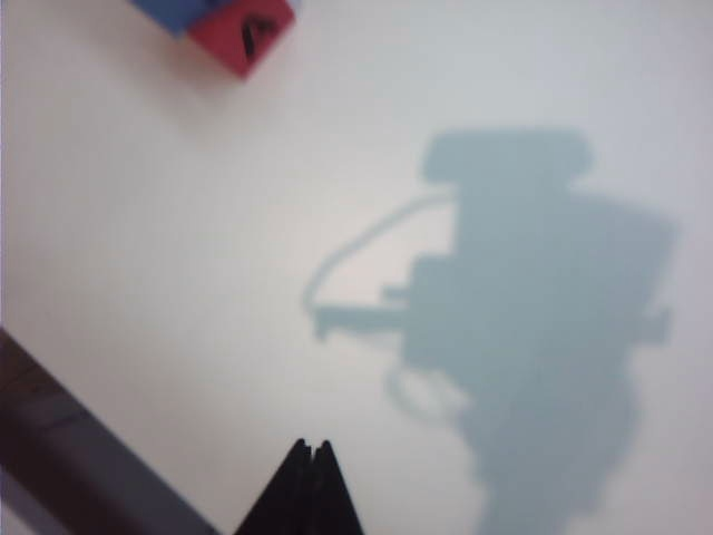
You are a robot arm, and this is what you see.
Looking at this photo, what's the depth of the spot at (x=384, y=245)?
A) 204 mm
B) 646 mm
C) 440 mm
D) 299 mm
D) 299 mm
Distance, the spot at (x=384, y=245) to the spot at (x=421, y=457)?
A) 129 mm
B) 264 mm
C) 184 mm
A) 129 mm
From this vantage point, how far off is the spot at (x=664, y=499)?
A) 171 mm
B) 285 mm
B) 285 mm
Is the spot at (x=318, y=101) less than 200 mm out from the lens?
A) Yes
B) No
B) No
